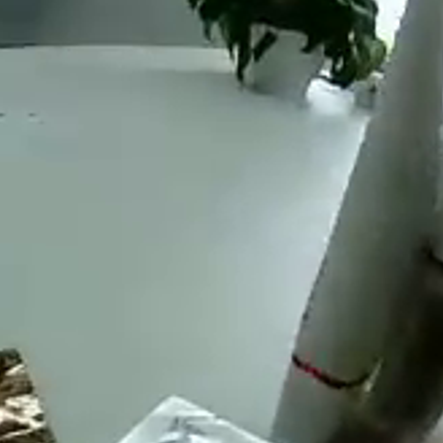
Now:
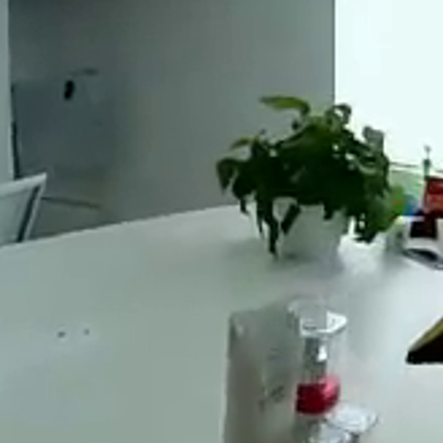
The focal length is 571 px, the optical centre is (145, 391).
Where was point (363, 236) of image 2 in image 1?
[338, 79]
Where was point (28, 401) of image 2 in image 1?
out of view
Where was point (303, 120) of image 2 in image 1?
out of view
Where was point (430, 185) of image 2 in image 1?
hidden
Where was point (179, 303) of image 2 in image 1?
[144, 107]
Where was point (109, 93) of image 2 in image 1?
out of view
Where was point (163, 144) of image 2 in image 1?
out of view
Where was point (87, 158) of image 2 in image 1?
out of view
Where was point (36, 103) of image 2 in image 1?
out of view
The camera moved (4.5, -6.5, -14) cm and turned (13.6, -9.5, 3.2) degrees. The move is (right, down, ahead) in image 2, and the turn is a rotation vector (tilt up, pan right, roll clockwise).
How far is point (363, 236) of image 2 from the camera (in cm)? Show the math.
In image 1: (338, 79)
Lens distortion: too large to triangulate
Estimated depth ≈ 110.9 cm
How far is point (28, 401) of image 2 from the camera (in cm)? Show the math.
In image 1: out of view, so can't triangulate
Estimated depth ≈ 57.7 cm
